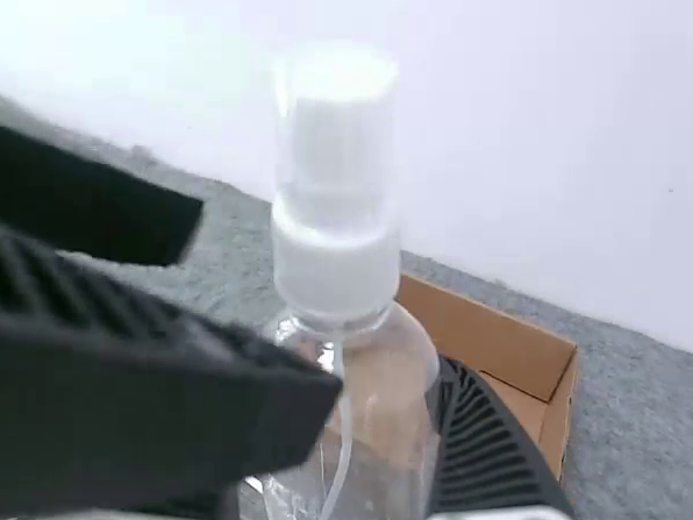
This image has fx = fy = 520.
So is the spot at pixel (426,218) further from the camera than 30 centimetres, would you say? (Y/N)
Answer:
Y.
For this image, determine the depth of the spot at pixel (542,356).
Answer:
35 centimetres.
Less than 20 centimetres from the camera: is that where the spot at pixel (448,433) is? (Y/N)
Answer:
Y.
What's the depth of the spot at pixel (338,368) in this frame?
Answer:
9 centimetres.
